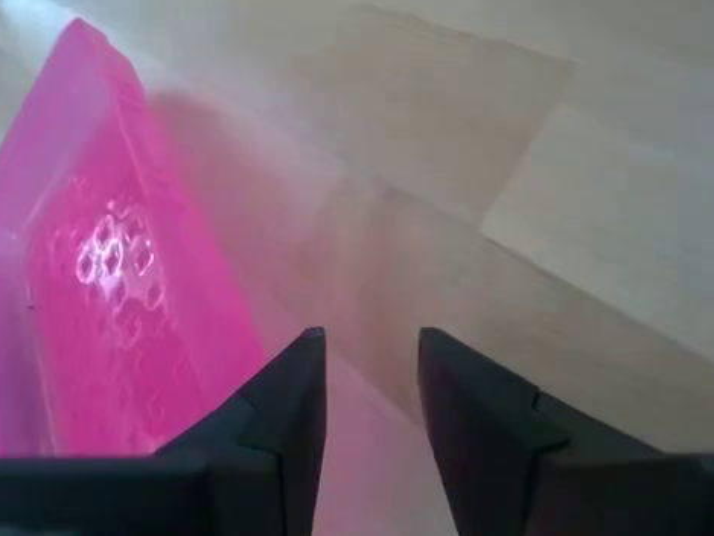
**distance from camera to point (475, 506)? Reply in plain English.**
Its depth is about 8.3 cm.

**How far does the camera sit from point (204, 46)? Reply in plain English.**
I'd say 21.3 cm.

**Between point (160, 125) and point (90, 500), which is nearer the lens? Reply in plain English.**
Point (90, 500) is the nearer one.

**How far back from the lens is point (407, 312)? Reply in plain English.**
Somewhere near 13.1 cm.

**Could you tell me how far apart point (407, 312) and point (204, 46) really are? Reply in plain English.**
15.7 cm

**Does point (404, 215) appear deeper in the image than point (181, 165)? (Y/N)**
N.

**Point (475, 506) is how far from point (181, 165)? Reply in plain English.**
About 16.5 cm, straight-line.

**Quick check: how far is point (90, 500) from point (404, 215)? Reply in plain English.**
Roughly 11.3 cm in a straight line.

